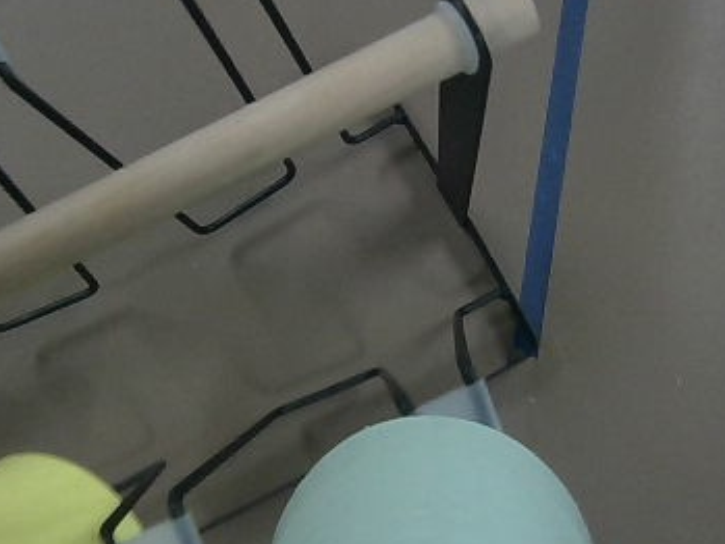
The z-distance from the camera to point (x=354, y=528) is 0.152m.
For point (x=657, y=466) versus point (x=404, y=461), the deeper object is point (x=657, y=466).
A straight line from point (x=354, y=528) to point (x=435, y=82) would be 0.103m long.
